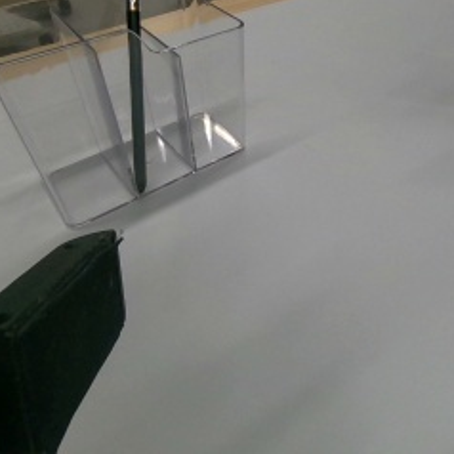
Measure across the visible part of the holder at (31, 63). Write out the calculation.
Physical span ≈ 12.6 cm
Edge pixels: (16, 124), (237, 19)
Span in the image = √((237 - 16)² + (124 - 19)²) = 245 px
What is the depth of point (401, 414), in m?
0.171
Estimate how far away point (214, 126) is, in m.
0.255
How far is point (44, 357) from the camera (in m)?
0.065
